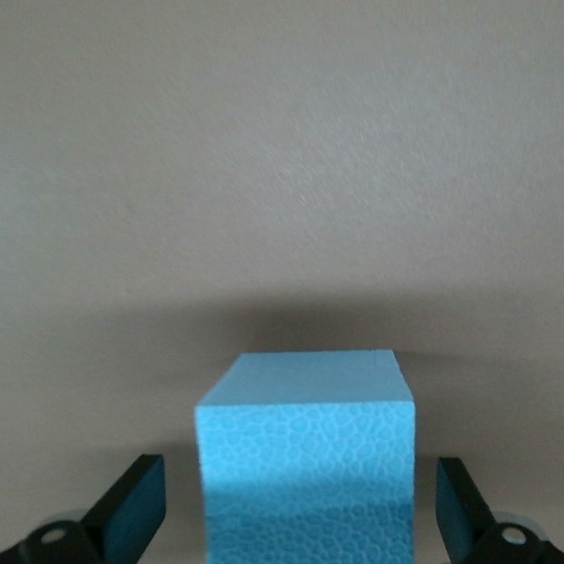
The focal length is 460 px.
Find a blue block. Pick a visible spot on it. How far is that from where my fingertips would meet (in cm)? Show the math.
Where the fingertips would meet: at (302, 466), depth ≈ 16.4 cm
Blue block: at (308, 432), depth ≈ 11.6 cm
Forward = object depth - fingertip depth = 11.6 - 16.4 = -4.8 cm
Right of the fingertips ≈ 0.4 cm
Down from the fingertips ≈ -2.7 cm
Straight-line distance = √(forward² + right² + down²) = √((-4.8)² + 0.4² + (-2.7)²) = 5.5 cm
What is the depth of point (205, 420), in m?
0.116
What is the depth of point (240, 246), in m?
0.163
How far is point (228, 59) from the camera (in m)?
0.154
